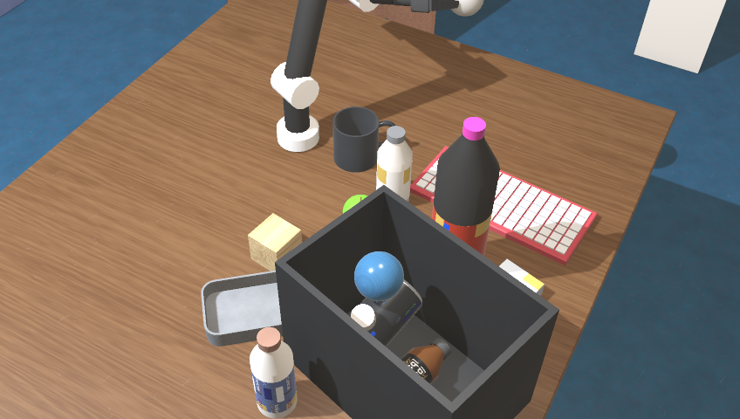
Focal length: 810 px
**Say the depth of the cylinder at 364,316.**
106.8 cm

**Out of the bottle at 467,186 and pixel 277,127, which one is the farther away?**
pixel 277,127

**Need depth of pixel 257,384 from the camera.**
107.1 cm

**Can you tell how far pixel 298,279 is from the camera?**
101.4 cm

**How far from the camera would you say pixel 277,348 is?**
103.2 cm

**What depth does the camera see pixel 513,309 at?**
104.2 cm

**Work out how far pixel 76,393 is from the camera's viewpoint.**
114.7 cm

